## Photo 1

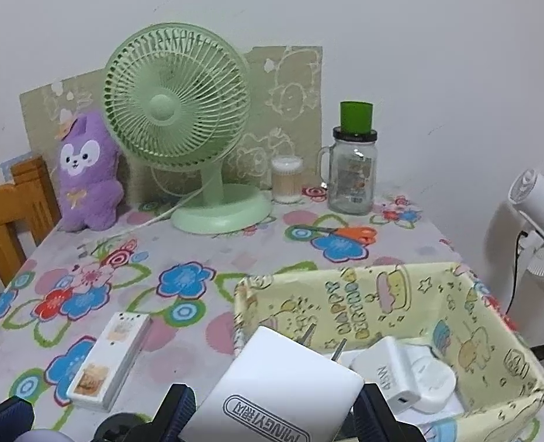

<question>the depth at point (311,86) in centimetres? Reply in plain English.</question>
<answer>I'd estimate 64.3 cm.</answer>
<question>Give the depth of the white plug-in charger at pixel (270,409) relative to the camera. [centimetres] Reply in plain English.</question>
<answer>Roughly 9.0 cm from the viewpoint.</answer>
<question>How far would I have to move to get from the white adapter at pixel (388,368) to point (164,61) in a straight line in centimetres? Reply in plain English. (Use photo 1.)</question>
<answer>Looks like 42.3 cm.</answer>
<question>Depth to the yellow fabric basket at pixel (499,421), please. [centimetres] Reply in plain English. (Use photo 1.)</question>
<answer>The yellow fabric basket at pixel (499,421) sits about 15.1 cm away.</answer>
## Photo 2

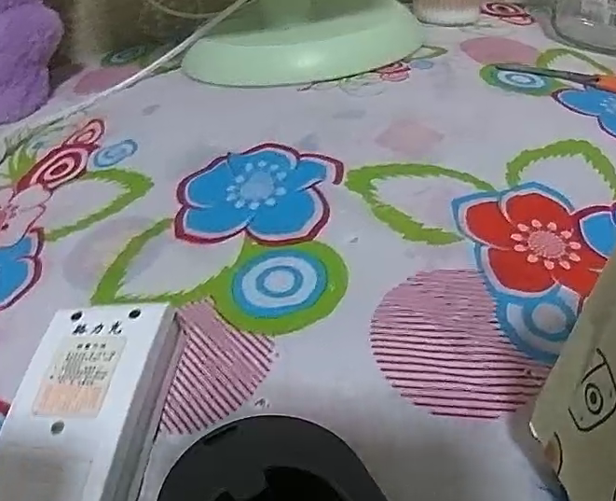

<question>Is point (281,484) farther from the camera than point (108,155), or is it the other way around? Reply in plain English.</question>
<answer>Point (108,155) is further.</answer>
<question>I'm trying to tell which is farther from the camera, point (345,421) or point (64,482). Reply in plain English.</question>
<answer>It would be point (345,421).</answer>
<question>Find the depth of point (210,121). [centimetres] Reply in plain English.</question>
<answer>The camera is 32.7 cm from point (210,121).</answer>
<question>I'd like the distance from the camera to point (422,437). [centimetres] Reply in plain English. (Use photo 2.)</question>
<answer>That's 15.3 cm.</answer>
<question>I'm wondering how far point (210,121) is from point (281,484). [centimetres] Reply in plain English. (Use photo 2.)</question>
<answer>I'd say 24.9 cm.</answer>
